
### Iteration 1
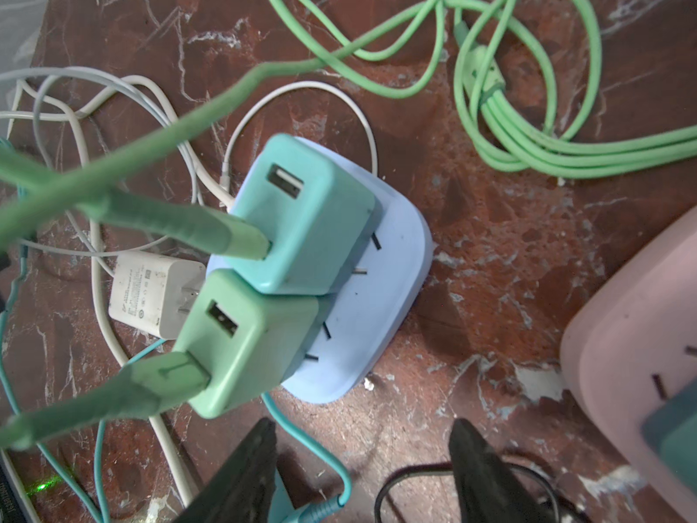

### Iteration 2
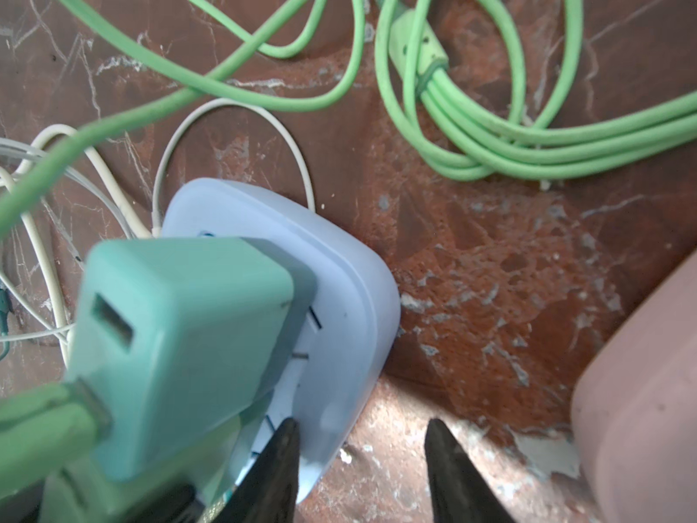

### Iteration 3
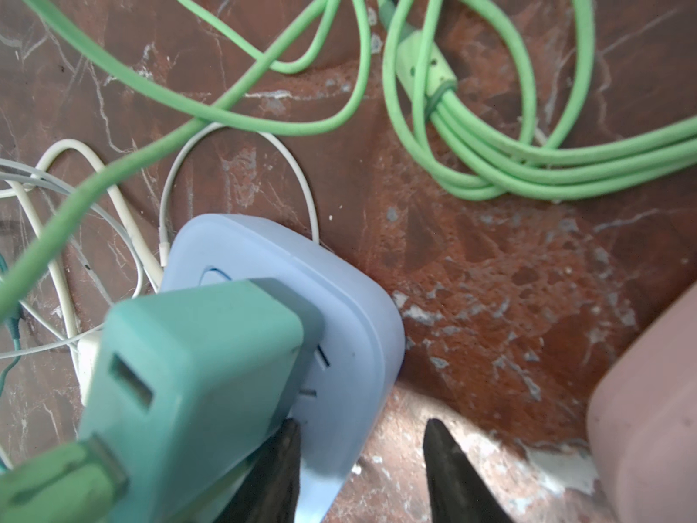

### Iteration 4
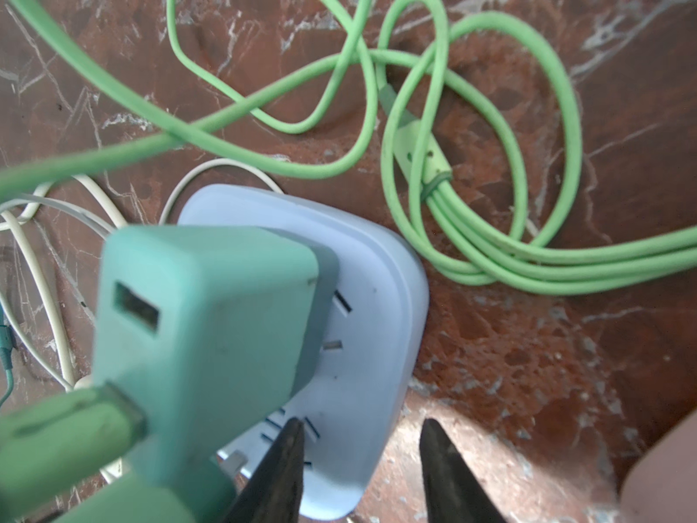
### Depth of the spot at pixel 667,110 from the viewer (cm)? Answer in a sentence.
The estimated depth of the spot at pixel 667,110 from the camera is 7.5 centimetres.

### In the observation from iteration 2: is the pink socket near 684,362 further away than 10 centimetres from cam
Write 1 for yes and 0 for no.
0

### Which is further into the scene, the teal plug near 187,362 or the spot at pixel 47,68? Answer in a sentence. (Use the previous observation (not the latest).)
Comparing how far the teal plug near 187,362 and the spot at pixel 47,68 are from the camera, the farther is the spot at pixel 47,68.

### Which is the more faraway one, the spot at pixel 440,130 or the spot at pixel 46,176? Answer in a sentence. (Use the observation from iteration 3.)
In terms of distance to the camera, between the spot at pixel 440,130 and the spot at pixel 46,176 the larger belongs to the spot at pixel 46,176.

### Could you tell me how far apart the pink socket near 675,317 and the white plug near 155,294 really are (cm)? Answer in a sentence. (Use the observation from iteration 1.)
The distance separating the pink socket near 675,317 and the white plug near 155,294 is roughly 23.5 centimetres.

